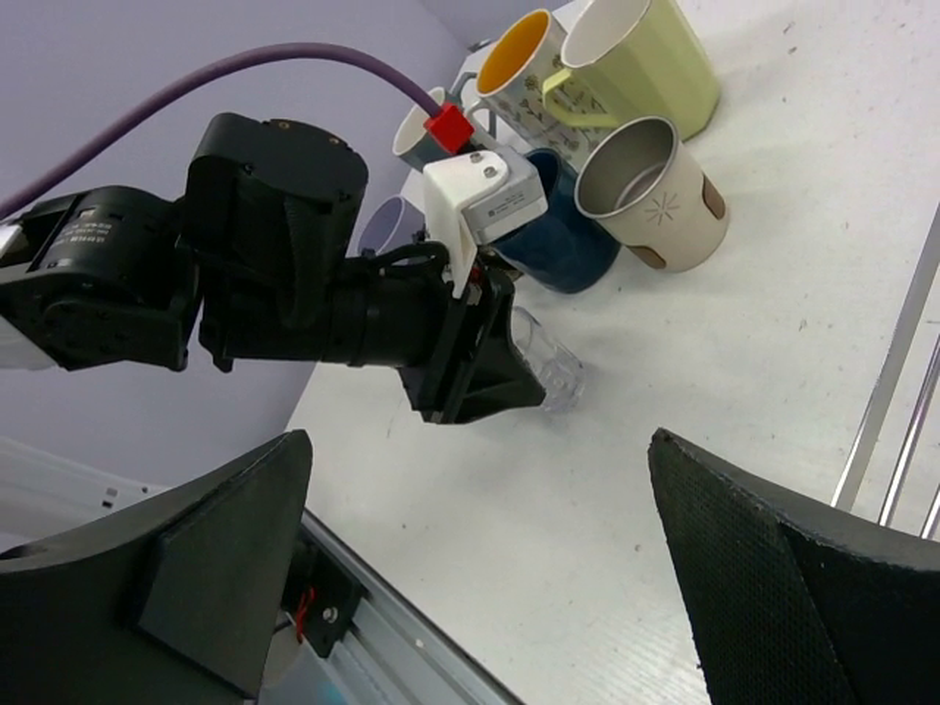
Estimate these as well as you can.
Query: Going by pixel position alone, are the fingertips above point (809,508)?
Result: Yes.
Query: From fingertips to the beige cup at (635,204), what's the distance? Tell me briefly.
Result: Estimated at 24.9 centimeters.
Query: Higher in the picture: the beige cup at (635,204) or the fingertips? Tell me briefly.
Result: In the picture, the beige cup at (635,204) appears higher than the fingertips.
